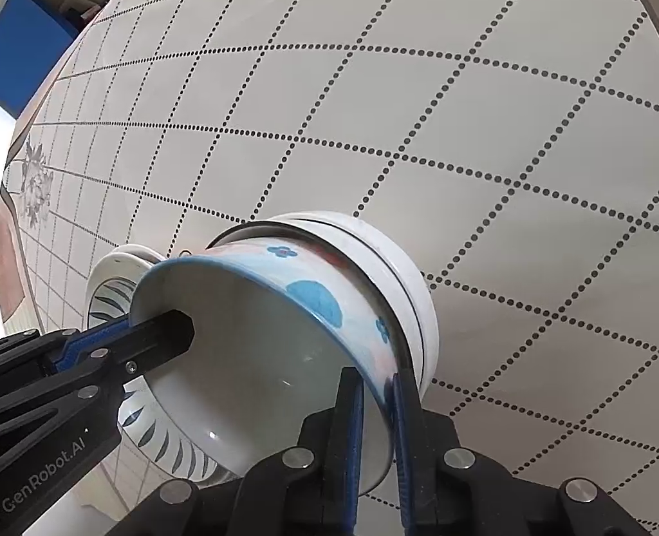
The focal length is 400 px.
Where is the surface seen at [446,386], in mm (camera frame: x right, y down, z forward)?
(65, 67, 210)

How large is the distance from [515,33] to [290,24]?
134mm

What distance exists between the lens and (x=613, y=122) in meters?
0.141

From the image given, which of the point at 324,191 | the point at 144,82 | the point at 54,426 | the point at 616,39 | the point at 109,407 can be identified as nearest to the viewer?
the point at 54,426

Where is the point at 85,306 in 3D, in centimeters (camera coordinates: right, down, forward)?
(-22.9, 3.4, 31.9)

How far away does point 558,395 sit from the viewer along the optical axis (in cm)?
17.8

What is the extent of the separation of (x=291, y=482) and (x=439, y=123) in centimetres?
17.3

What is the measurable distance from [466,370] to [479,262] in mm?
61

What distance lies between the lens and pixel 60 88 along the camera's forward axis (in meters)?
0.384

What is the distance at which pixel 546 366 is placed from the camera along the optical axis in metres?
0.180

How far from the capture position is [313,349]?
15.8 centimetres

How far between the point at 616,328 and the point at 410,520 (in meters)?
0.159

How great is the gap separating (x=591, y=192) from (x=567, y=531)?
156 mm

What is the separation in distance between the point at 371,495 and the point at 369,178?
0.219 m

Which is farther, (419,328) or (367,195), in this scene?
(367,195)

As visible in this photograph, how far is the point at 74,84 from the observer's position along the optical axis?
14.15 inches

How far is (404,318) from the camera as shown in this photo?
13.4 cm

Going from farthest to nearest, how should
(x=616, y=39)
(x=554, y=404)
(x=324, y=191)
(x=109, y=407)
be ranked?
(x=324, y=191), (x=554, y=404), (x=616, y=39), (x=109, y=407)

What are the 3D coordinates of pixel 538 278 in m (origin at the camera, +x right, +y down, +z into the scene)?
(0.101, 0.005, 0.175)

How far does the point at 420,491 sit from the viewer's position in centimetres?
6.9

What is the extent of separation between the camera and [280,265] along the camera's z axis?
113mm

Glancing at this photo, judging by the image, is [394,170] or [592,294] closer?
[592,294]
